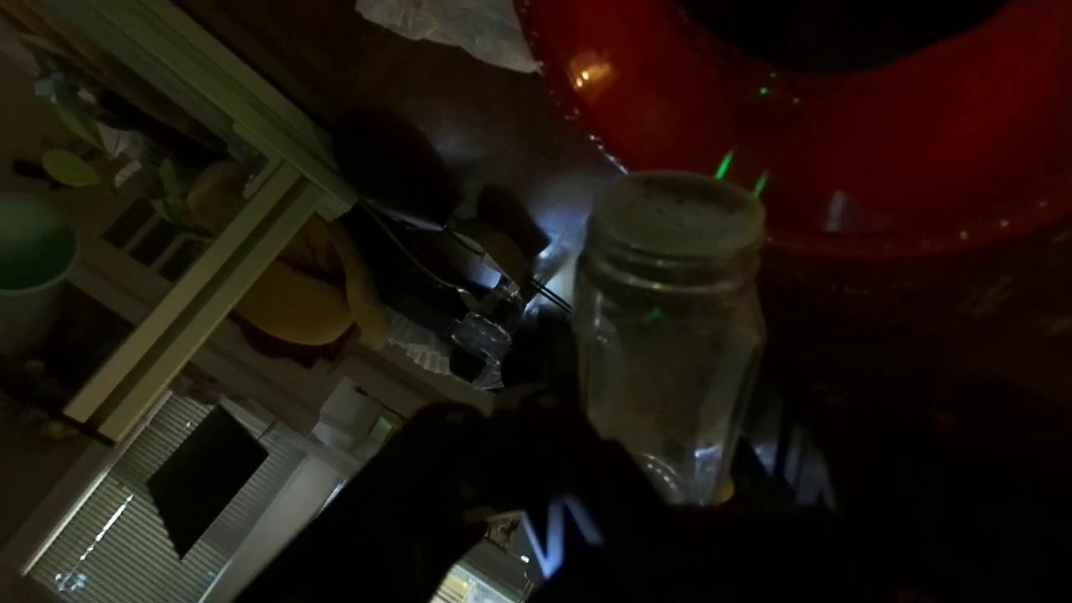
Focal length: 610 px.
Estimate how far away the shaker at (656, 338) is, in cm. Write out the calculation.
Actual size ≈ 4.4 cm
Endpoints: (575, 338), (764, 338)
Apparent size = 764 − 575 = 189 px
Depth = focal length × actual size / apparent size = 610 × 4.4 / 189 = 14.2 cm
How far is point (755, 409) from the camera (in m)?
0.15
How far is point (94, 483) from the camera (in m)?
2.36
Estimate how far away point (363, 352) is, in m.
2.08
